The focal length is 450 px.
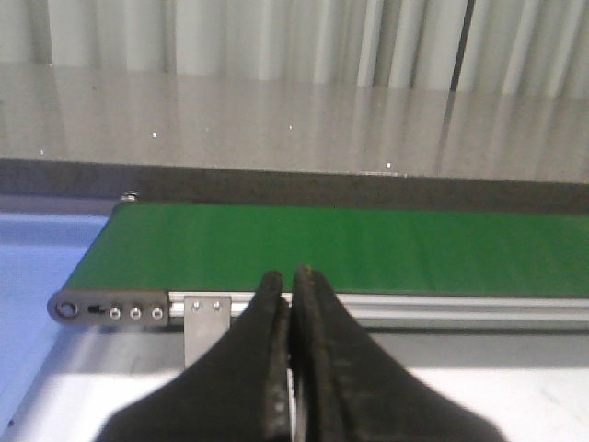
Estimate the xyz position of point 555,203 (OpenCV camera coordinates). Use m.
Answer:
(0.312, 0.003, 0.546)

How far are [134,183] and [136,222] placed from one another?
93mm

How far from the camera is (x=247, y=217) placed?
0.440m

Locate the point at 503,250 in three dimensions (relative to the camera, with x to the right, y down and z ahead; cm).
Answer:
(19.0, 4.5, 41.5)

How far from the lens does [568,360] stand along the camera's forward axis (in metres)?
0.390

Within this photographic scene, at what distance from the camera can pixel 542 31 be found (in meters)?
1.124

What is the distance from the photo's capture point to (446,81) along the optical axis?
1133 millimetres

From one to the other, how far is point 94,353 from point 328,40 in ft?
2.928

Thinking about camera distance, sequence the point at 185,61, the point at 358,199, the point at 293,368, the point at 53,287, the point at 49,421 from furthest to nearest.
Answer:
the point at 185,61, the point at 358,199, the point at 53,287, the point at 49,421, the point at 293,368

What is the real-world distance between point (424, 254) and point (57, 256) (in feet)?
1.223

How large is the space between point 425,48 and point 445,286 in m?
0.905

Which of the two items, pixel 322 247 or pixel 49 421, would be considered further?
pixel 322 247

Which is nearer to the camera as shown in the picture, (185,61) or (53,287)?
(53,287)

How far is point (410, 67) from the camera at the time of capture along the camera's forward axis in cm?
112.5

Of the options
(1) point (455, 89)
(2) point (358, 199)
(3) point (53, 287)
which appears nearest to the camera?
(3) point (53, 287)

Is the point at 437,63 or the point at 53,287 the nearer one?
the point at 53,287

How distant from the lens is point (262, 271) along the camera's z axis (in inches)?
13.99

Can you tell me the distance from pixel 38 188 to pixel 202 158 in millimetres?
176

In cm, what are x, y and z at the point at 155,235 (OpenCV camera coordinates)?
(-12.2, 3.0, 39.7)

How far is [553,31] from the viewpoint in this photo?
1.122 m

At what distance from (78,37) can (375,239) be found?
915mm

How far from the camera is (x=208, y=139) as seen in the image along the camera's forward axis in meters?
0.595

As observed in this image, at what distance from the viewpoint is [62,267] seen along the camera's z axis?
46.1 centimetres
